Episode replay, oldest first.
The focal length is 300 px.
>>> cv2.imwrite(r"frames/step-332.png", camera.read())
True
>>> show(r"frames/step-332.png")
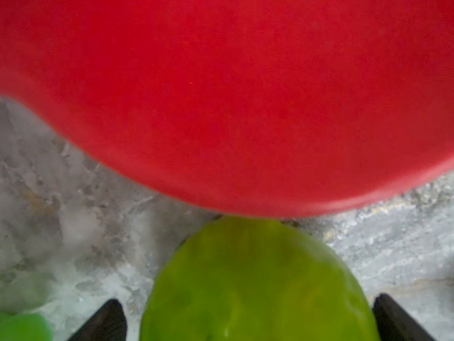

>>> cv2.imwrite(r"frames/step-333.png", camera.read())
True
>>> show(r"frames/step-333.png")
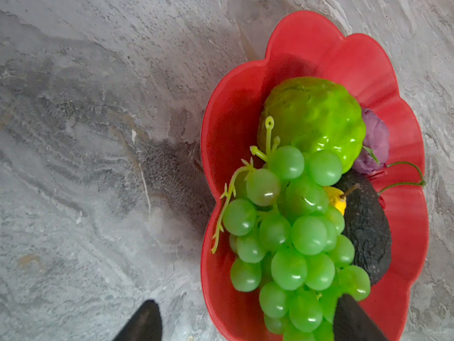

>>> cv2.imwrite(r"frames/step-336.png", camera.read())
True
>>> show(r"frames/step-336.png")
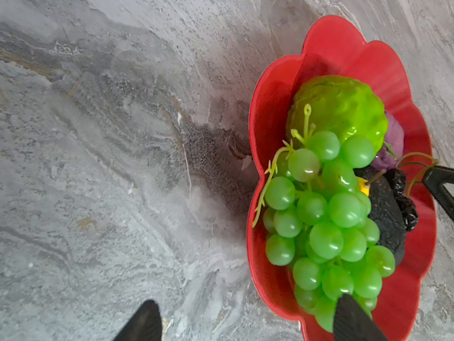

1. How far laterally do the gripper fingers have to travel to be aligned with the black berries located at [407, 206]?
Right: 15.1cm.
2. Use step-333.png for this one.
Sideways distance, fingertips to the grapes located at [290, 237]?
Right: 2.4cm.
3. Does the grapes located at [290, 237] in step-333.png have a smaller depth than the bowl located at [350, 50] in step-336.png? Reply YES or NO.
YES.
